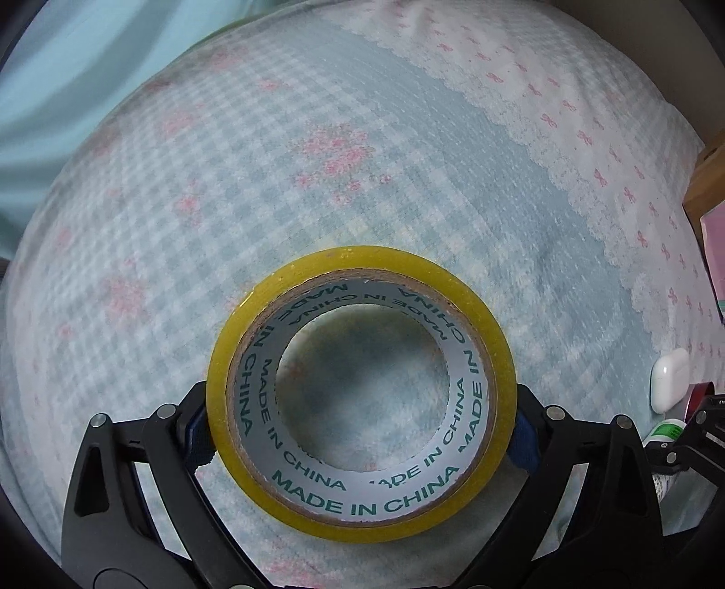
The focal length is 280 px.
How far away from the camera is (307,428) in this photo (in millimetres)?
117

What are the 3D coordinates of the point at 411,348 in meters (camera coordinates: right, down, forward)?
(0.024, 0.031, 0.128)

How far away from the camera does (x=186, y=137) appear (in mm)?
181

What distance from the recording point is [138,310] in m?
0.138

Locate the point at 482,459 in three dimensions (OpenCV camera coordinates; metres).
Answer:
(0.042, 0.061, 0.075)

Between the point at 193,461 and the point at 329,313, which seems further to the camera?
the point at 329,313

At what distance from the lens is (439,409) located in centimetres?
11.8

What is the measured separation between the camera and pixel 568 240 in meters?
0.141

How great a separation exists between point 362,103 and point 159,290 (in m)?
0.192

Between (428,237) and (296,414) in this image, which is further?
(428,237)

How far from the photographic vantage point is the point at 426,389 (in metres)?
0.122

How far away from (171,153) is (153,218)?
2.60 inches

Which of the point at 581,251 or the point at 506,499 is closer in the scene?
the point at 506,499

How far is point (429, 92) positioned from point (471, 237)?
13.3 centimetres

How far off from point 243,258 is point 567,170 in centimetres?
23.5

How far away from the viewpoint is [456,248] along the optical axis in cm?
14.2

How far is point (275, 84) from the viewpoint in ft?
0.633

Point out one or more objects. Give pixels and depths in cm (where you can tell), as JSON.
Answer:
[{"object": "tape roll", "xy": [360, 394], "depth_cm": 12.2}, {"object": "glossy white plastic case", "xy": [669, 385]}, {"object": "bedspread", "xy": [317, 181], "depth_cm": 15.7}]
